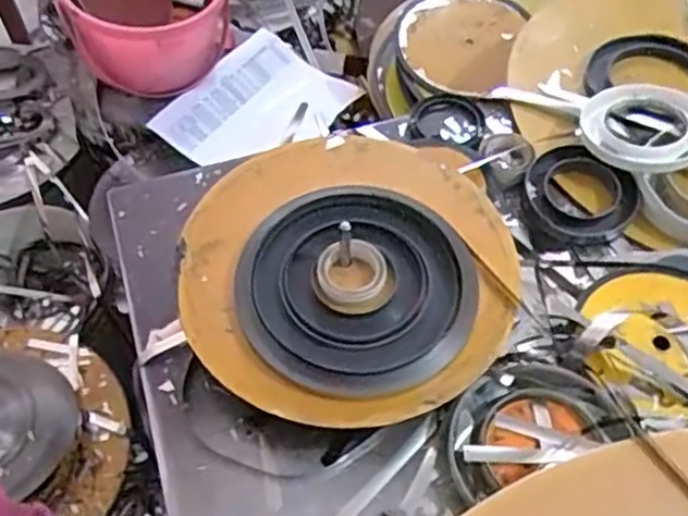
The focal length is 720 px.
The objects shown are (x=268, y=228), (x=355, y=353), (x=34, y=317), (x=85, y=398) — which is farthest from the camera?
(x=34, y=317)

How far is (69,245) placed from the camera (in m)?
1.19

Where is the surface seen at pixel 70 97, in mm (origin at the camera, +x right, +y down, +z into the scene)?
(-461, -270, 1200)

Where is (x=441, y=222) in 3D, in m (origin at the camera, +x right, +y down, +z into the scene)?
(0.087, -0.032, 0.654)

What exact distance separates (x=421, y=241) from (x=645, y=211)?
23.7 cm

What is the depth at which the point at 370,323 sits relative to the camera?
598mm

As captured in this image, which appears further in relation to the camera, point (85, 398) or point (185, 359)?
point (85, 398)

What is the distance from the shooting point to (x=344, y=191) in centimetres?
66.5

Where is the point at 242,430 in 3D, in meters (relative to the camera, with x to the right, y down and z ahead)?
(-0.085, 0.144, 0.601)

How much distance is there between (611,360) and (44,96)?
40.51 inches

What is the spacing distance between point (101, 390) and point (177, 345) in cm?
37.0

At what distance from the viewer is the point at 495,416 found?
602 millimetres

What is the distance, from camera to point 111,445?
0.90 meters

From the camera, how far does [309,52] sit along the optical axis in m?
1.20

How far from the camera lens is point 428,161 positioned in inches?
28.64

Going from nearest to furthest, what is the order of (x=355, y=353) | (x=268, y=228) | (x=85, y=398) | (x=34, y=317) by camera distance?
(x=355, y=353)
(x=268, y=228)
(x=85, y=398)
(x=34, y=317)

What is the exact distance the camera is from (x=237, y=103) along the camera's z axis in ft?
3.47

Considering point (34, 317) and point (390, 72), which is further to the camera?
point (34, 317)

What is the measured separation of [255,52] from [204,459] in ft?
2.31

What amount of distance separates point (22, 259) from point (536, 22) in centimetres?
86.3

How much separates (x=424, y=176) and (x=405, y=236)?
0.268ft

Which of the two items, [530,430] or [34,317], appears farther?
[34,317]

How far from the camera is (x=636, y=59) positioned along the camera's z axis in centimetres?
84.5
